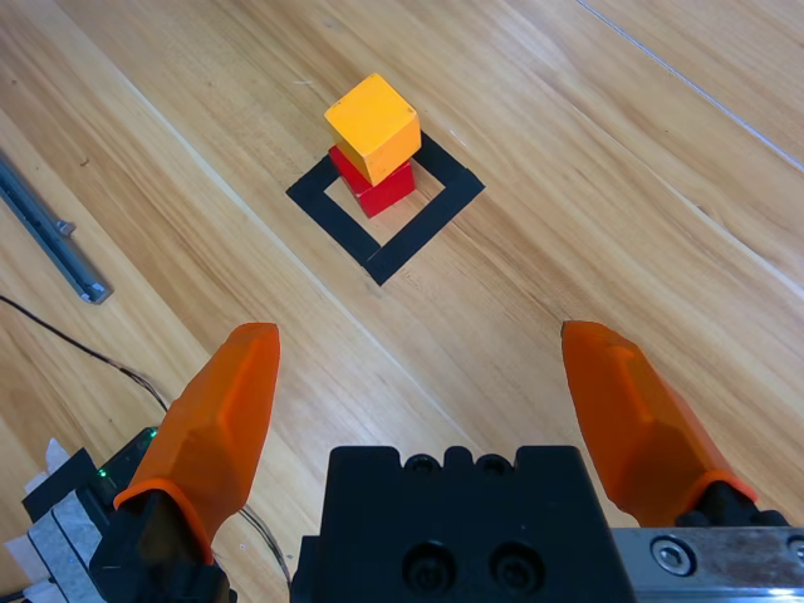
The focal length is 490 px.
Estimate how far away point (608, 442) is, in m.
0.116
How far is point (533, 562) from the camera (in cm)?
6.8
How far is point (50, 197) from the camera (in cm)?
38.0
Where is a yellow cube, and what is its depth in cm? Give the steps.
Location: (374, 124)
Endpoints: (346, 94), (404, 162)
Size in pixels = √((404 − 346)² + (162 − 94)²) = 89 px
Physical size ≈ 5.0 cm
Depth = focal length × physical size ÷ size in pixels = 490 × 5.0 ÷ 89 = 27.5 cm
